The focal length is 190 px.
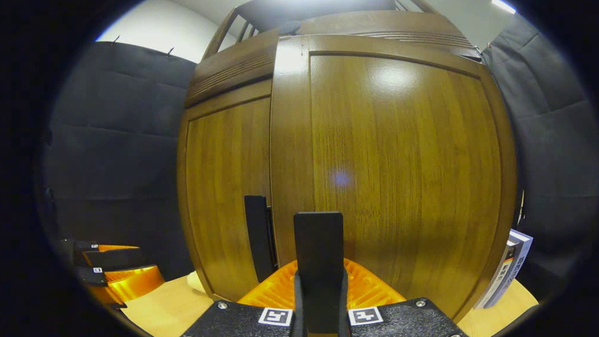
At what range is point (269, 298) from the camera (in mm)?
82

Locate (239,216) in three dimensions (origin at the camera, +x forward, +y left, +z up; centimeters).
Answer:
(26.4, 9.2, -8.0)

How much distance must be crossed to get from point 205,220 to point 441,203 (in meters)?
0.35

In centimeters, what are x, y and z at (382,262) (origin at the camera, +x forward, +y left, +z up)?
(16.2, -8.5, -11.4)

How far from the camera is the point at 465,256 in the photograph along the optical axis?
132 mm

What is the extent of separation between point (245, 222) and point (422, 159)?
0.25 meters

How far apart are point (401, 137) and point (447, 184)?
7.5 cm

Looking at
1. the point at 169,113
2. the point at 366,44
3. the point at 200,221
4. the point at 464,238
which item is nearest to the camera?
the point at 464,238

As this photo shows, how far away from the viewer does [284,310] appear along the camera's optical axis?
69mm

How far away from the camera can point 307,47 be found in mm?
186

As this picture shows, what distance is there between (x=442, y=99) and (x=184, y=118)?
1.446 ft

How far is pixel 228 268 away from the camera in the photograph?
0.28 metres

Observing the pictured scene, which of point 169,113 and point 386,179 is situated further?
point 169,113

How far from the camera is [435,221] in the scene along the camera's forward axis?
0.15 m

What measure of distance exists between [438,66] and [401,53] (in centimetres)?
5.1

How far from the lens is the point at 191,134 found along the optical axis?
31.7 centimetres

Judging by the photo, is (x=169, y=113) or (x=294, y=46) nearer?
(x=294, y=46)

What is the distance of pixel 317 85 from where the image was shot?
0.19 metres

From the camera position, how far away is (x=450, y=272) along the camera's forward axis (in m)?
0.14

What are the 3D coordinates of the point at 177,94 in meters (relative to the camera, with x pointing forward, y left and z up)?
(0.881, 0.765, 0.514)

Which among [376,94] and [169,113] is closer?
[376,94]

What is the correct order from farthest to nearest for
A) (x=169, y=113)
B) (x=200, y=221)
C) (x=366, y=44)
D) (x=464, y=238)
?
(x=169, y=113)
(x=200, y=221)
(x=366, y=44)
(x=464, y=238)

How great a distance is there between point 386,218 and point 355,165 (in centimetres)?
6.9
